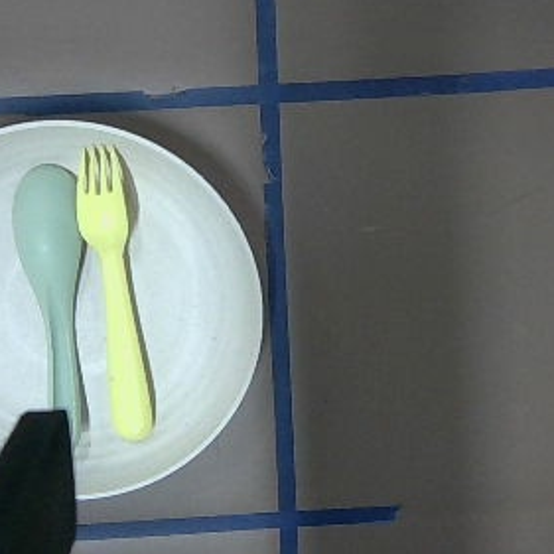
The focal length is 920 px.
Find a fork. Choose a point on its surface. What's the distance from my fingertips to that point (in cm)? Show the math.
Where the fingertips would meet: at (346, 431), depth ≈ 15.9 cm
Fork: at (99, 196), depth ≈ 45.5 cm
Forward = object depth - fingertip depth = 45.5 - 15.9 = 29.6 cm
Right of the fingertips ≈ -10.1 cm
Down from the fingertips ≈ -4.4 cm
Distance = √(forward² + right² + down²) = √(29.6² + (-10.1)² + (-4.4)²) = 31.6 cm
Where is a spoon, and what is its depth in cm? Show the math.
Location: (48, 235)
Edges: (40, 166), (73, 446)
Size in the image = √((73 - 40)² + (446 - 166)²) = 282 px
True size ≈ 15.0 cm
Distance = focal length · true size / size in the image = 920 · 15.0 / 282 = 48.9 cm
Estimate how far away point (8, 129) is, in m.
0.442
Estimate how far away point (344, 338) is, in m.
0.492
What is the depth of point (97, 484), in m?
0.483
